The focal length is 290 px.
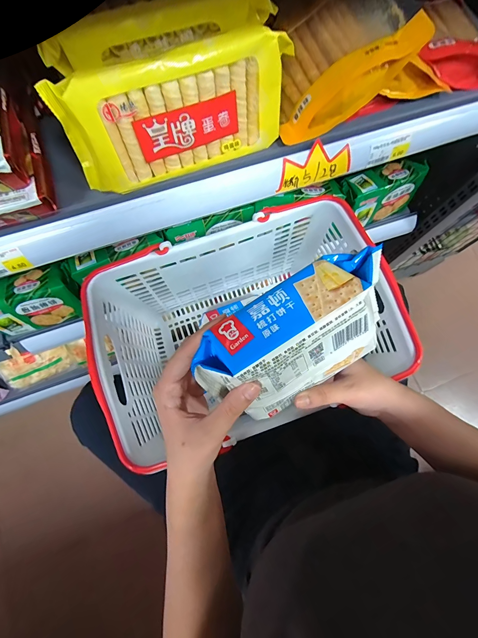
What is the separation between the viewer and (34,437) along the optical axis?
4.028 ft

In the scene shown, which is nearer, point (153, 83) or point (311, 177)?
point (153, 83)

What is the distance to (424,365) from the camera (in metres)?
1.127

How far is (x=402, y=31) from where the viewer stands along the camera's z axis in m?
0.287

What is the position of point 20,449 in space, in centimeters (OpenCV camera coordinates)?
(-87.3, 52.0, 115.6)

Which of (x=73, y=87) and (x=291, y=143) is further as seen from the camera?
(x=291, y=143)

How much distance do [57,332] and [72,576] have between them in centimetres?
125.4

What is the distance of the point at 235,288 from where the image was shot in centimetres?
65.5

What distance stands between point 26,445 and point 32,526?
0.295 meters

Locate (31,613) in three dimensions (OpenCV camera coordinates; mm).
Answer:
(-763, 1079, 1061)

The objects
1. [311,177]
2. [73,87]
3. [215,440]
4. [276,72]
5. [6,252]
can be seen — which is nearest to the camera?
[215,440]

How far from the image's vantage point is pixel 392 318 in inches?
17.04

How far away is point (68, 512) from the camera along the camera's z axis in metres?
1.256

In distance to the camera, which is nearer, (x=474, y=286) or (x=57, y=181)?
(x=57, y=181)

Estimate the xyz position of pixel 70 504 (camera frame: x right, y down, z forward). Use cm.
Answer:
(-74.4, 81.8, 127.4)

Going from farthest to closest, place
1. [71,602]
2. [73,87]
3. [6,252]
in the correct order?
[71,602] → [6,252] → [73,87]

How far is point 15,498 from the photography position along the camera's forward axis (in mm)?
1077

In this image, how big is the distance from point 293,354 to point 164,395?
10.6 cm

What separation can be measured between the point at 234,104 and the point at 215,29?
7.2cm

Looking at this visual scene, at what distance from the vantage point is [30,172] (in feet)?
0.937

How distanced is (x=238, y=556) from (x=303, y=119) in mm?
563

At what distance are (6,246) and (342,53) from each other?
41.5cm

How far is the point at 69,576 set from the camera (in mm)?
1208
